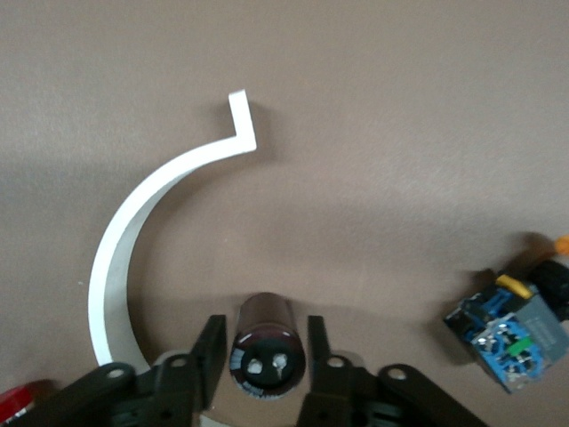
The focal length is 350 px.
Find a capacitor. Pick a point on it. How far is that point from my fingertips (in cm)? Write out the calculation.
Where the fingertips would meet: at (265, 347), depth ≈ 16.4 cm
Capacitor: at (268, 348), depth ≈ 12.7 cm
Ahead = object depth - fingertip depth = 12.7 - 16.4 = -3.7 cm
Right of the fingertips ≈ 0.3 cm
Down from the fingertips ≈ -1.4 cm
Distance = √(ahead² + right² + down²) = √((-3.7)² + 0.3² + (-1.4)²) = 4.0 cm
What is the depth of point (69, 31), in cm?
15.8
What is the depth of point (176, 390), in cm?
9.5
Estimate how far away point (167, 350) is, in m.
0.172
